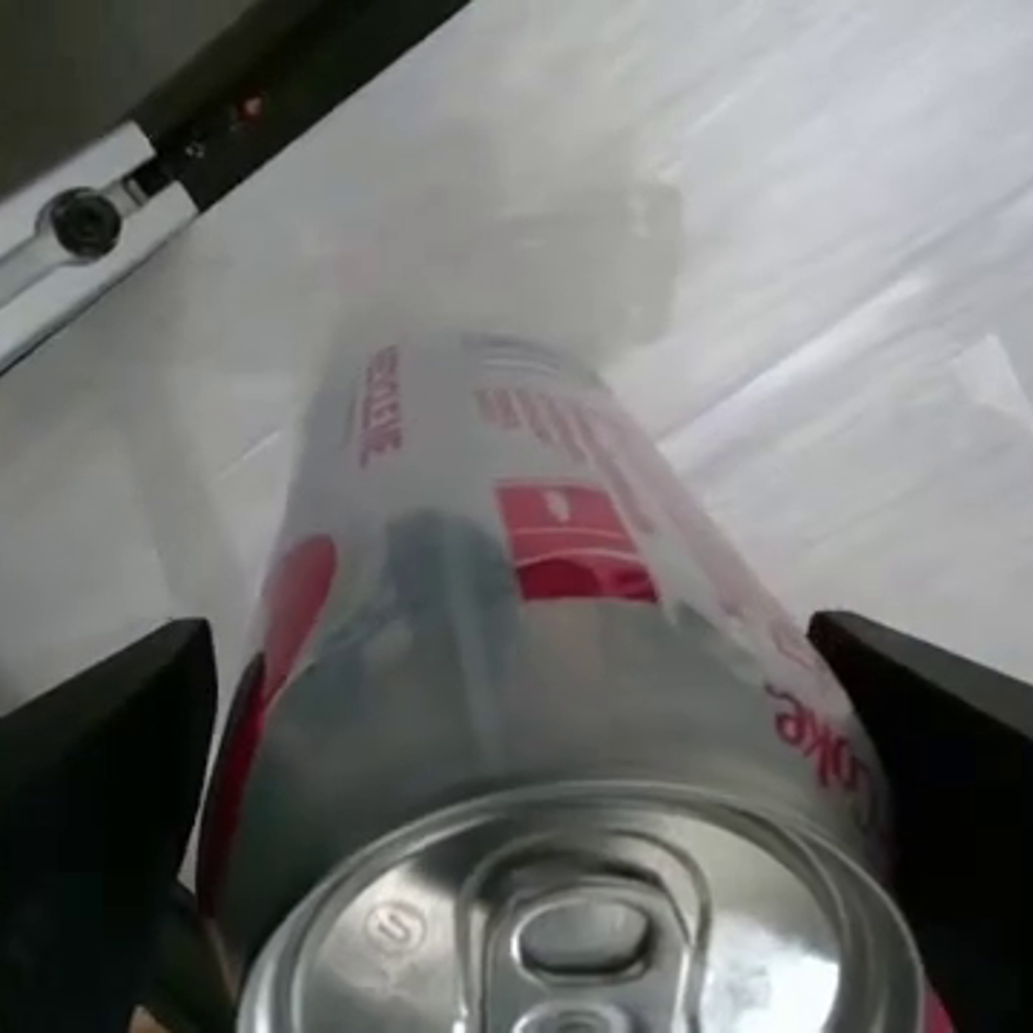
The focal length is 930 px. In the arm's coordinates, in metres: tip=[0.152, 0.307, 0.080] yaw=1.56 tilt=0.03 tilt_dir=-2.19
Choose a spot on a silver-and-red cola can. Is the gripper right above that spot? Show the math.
Silver-and-red cola can: at (569, 575)
Where the gripper would land: (506, 677)
Error right in the image ~ 0.004 m
Error up in the image ~ 0.021 m
Image right, in the arm's axes = (cos(yaw), sin(yaw)) = (cos(1.56), sin(1.56)) = (0.011, 1.000)
Image up, in the arm's axes = (-sin(yaw), cos(yaw)) = (-1.000, 0.011)
Move = error right * image right + error up * image up = 0.004 * (0.011, 1.000) + 0.021 * (-1.000, 0.011) = (-0.021, 0.004) m
Target = tip + move = (0.152, 0.307) + (-0.021, 0.004) = (0.131, 0.311) m
Length of the move = sqrt((-0.021)**2 + 0.004**2) = 0.021 m
Lined up (within 0.02 m)? 0.021 >= 0.02, so no
